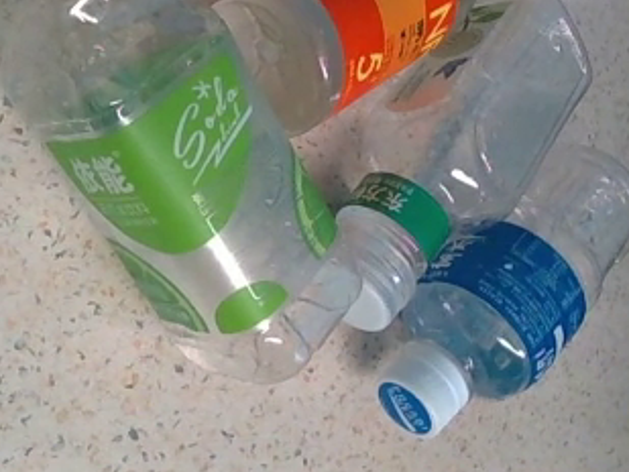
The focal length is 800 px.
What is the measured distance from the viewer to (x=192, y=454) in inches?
11.34

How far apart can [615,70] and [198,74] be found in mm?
364

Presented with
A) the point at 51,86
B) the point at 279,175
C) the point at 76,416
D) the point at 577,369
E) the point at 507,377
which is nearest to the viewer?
the point at 51,86

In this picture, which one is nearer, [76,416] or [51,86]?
[51,86]

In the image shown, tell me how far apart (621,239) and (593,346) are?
0.127 meters

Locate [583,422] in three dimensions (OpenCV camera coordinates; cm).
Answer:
(15.0, 10.3, 47.4)

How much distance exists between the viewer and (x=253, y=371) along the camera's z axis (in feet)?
0.802

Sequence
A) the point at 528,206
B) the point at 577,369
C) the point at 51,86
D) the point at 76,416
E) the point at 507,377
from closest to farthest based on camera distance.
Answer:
the point at 51,86
the point at 76,416
the point at 507,377
the point at 528,206
the point at 577,369

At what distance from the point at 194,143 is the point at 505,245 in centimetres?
16.9

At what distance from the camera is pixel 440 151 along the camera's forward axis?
30.4 cm

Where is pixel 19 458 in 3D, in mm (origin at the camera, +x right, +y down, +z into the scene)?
(-90, 67, 243)

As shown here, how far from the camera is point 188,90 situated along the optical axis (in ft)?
0.691

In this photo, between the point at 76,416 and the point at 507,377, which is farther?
the point at 507,377

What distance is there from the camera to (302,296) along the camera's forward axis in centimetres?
24.3

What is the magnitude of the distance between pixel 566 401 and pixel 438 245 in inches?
7.92

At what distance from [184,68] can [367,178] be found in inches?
4.64

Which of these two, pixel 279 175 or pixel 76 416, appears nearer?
pixel 279 175

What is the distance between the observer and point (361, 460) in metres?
0.349

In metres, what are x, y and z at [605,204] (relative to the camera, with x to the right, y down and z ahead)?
(0.130, -0.015, 0.368)

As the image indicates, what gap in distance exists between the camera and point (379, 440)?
1.169 ft

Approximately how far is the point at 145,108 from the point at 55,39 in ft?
0.097

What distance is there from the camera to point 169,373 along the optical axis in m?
0.280

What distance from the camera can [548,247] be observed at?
341mm
